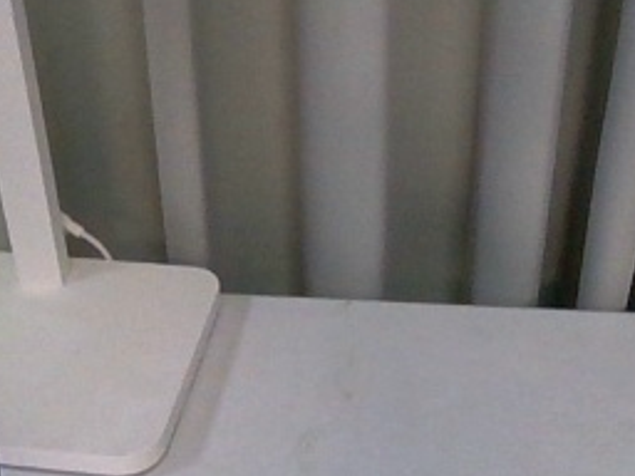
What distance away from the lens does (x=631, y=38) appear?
1.739 feet

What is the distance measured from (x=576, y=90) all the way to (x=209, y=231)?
255mm

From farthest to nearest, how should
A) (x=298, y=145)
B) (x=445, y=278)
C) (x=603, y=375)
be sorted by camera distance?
(x=445, y=278), (x=298, y=145), (x=603, y=375)

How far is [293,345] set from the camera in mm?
587

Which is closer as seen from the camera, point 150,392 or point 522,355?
point 150,392

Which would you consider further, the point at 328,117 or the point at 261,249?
the point at 261,249

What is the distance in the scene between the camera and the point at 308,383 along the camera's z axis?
0.556 meters

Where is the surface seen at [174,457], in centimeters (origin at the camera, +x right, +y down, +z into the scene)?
(-7.3, 11.1, 50.3)

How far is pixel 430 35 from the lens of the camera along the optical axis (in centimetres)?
57.9

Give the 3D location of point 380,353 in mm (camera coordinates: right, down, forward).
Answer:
(37, 67, 579)

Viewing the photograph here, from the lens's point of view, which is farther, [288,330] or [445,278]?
[445,278]

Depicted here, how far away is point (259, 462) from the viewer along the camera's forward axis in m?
0.499

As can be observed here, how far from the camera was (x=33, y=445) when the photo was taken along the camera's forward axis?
0.485 metres

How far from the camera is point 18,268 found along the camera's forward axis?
1.941 feet

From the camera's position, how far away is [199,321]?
574 mm

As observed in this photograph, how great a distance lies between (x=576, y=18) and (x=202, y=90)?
0.744 feet

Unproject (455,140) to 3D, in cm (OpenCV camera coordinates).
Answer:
(8.6, -6.1, 61.8)

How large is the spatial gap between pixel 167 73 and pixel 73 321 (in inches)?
6.18

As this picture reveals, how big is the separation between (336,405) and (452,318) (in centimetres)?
11.0

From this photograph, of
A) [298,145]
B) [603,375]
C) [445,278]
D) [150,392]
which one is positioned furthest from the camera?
[445,278]

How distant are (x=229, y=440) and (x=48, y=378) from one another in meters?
0.104

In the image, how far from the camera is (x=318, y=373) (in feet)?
1.846

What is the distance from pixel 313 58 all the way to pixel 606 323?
23.8 centimetres
